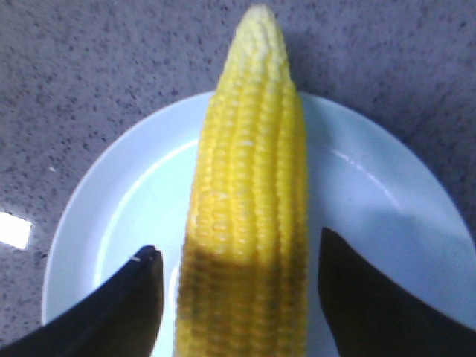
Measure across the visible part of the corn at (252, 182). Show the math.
Real size ≈ 4.1 cm
Endpoints: (194, 180), (306, 184)
Size in the image = √((306 - 194)² + (184 - 180)²) = 112 px
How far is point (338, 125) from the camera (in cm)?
15.4
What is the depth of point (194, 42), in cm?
19.6
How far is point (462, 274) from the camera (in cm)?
13.6
